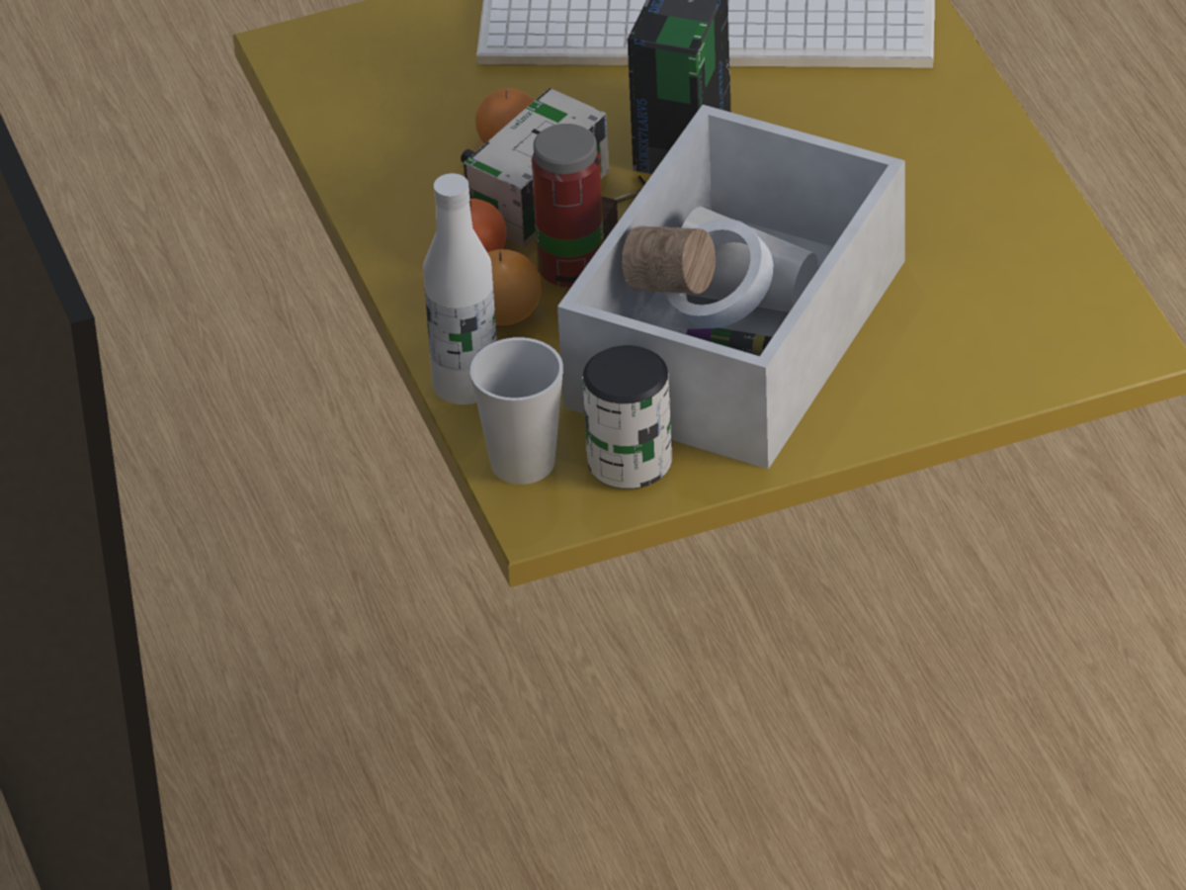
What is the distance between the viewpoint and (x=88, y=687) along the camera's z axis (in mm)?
4828

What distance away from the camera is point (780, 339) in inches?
186.19

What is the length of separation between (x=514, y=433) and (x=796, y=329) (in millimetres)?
261

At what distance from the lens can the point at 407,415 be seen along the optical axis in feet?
20.017

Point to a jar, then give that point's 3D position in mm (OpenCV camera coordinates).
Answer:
(566, 202), at (-23, -217, 4893)

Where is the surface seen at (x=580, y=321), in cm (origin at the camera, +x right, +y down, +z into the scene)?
(-1.1, -10.8, 477.2)

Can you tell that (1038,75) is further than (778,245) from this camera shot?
Yes

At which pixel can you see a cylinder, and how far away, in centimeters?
(668, 259), 480.0 centimeters

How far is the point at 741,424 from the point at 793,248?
8.16 inches

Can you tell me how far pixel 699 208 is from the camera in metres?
4.924

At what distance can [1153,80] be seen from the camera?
6.478 m

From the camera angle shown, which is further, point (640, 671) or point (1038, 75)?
point (1038, 75)

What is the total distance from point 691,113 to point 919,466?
0.429 m

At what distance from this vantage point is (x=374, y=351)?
6.182 m

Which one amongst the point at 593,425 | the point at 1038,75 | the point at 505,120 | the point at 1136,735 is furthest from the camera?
the point at 1038,75

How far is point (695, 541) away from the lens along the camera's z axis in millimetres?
5936

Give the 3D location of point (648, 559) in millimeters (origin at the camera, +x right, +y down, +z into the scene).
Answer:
(61, 124, 5919)

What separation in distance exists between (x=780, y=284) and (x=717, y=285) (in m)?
0.060

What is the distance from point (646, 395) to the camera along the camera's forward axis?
4.702m
